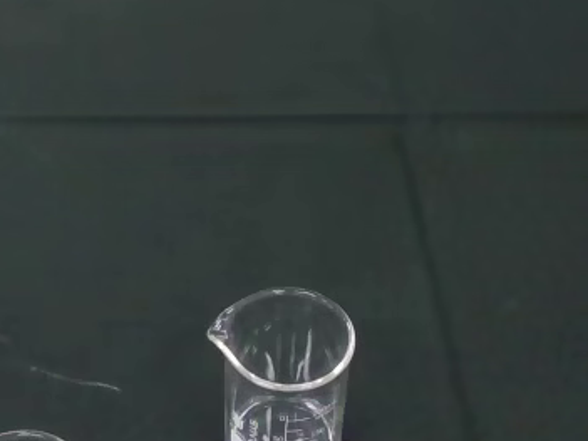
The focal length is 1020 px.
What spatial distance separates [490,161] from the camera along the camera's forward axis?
77.3 cm

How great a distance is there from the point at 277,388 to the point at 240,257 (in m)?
0.190

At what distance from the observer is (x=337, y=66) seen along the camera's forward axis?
853mm

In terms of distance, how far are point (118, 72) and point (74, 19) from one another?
0.091m

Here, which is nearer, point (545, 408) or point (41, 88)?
point (545, 408)

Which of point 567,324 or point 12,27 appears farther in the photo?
point 12,27

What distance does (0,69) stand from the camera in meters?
0.827

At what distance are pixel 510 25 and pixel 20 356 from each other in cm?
52.6

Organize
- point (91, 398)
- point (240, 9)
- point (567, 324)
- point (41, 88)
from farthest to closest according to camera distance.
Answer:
point (240, 9) > point (41, 88) > point (567, 324) > point (91, 398)

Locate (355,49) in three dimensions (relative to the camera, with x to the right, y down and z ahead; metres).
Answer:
(0.053, -0.147, 0.873)

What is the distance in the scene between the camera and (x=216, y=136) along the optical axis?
2.555 feet

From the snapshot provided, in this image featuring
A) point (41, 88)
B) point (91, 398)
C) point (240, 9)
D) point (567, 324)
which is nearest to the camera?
point (91, 398)

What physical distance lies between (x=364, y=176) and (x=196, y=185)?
12.3 centimetres

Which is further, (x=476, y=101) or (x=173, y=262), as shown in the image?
(x=476, y=101)

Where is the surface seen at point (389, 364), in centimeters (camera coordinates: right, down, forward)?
(5.8, 8.7, 63.0)

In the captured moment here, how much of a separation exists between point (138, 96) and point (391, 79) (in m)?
0.208

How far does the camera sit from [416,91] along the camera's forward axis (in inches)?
32.80

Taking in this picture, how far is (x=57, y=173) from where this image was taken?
0.740 metres

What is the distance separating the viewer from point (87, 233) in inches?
27.42

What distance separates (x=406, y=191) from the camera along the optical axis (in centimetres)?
74.4

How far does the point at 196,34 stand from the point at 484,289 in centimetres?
35.5

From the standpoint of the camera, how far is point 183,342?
0.633 meters

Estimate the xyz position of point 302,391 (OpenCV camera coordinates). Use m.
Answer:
(0.004, 0.083, 0.505)
